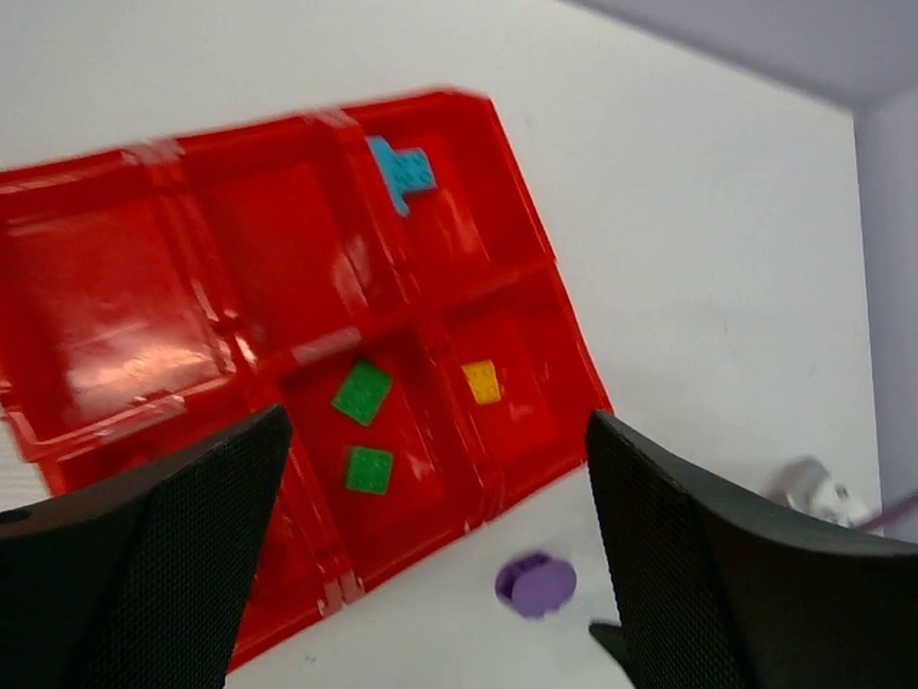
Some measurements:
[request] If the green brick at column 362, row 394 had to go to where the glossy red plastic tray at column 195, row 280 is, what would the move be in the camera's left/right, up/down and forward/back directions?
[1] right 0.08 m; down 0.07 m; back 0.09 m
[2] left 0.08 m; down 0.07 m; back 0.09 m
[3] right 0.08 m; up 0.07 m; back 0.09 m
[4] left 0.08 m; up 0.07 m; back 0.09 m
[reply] [4] left 0.08 m; up 0.07 m; back 0.09 m
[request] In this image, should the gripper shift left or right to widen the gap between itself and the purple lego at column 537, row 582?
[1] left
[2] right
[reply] [1] left
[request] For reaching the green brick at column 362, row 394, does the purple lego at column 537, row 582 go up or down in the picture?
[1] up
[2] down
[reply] [1] up
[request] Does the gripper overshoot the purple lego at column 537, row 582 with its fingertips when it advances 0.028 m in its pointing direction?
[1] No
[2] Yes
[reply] [1] No
